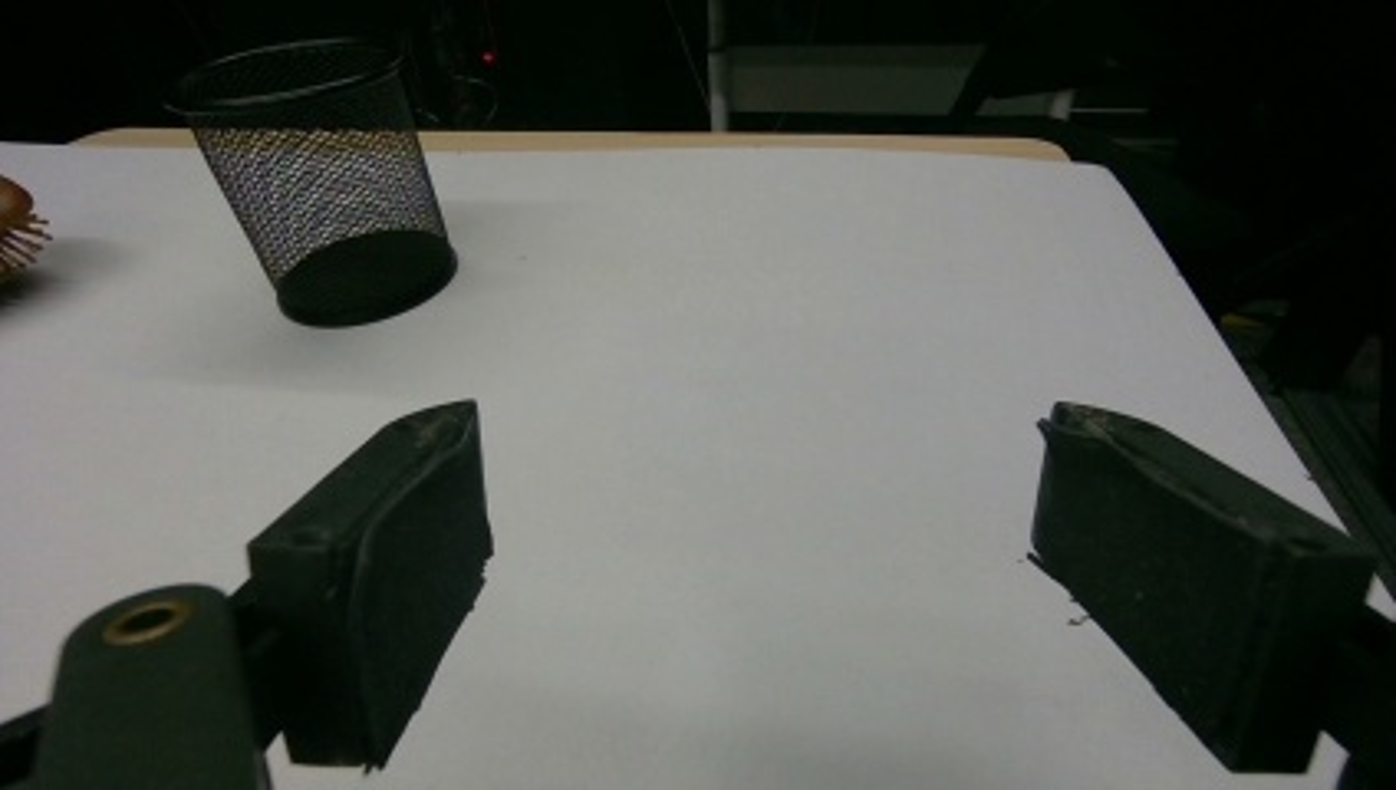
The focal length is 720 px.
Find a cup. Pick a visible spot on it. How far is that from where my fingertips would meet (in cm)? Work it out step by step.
Where the fingertips would meet: at (753, 435), depth ≈ 11.2 cm
Cup: at (294, 106), depth ≈ 25.8 cm
Forward = object depth − fingertip depth = 25.8 − 11.2 = 14.6 cm
Right of the fingertips ≈ -15.5 cm
Down from the fingertips ≈ -11.1 cm
Distance = √(forward² + right² + down²) = √(14.6² + (-15.5)² + (-11.1)²) = 24.0 cm
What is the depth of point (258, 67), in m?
0.31
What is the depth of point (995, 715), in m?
0.17
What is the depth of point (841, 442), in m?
0.24
